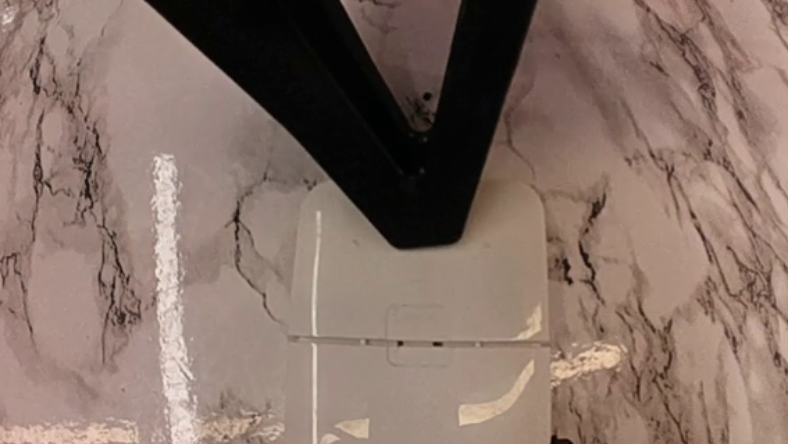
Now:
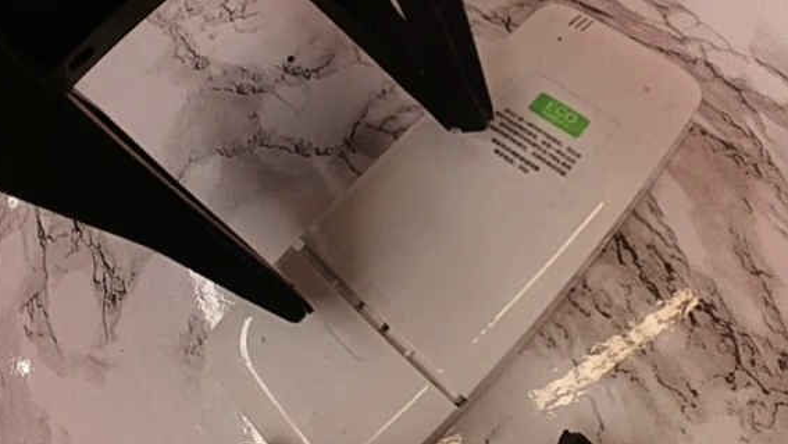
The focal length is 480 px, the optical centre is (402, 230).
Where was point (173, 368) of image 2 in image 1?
[188, 440]
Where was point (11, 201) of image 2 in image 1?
[10, 104]
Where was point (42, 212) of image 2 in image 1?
[45, 142]
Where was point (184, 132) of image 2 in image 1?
[264, 131]
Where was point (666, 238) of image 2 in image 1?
out of view
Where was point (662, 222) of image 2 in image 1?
out of view
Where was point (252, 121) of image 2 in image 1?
hidden
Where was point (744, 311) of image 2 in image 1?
out of view
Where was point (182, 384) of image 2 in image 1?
out of view
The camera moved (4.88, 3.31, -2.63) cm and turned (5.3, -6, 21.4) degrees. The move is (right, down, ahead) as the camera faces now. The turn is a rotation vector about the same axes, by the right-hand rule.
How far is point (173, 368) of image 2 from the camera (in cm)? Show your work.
Same point in image 1: (188, 440)
Lens distortion: too large to triangulate
Depth ≈ 12.4 cm
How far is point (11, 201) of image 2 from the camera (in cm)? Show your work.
Same point in image 1: (10, 104)
Lens distortion: too large to triangulate
Depth ≈ 17.1 cm
